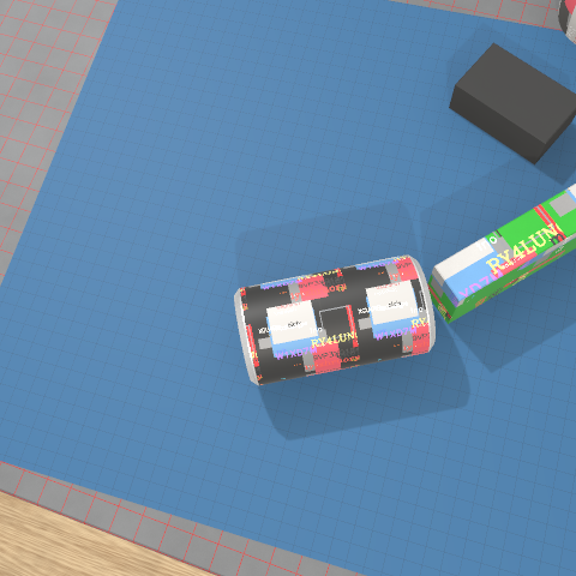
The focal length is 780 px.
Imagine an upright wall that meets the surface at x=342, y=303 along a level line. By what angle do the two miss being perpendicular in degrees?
Roughly 0°
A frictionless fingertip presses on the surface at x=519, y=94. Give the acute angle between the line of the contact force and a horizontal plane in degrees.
Roughly 90°
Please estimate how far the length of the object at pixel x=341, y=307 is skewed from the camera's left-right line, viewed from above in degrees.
Roughly 11°
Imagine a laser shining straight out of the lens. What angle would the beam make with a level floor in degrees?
Roughly 71°
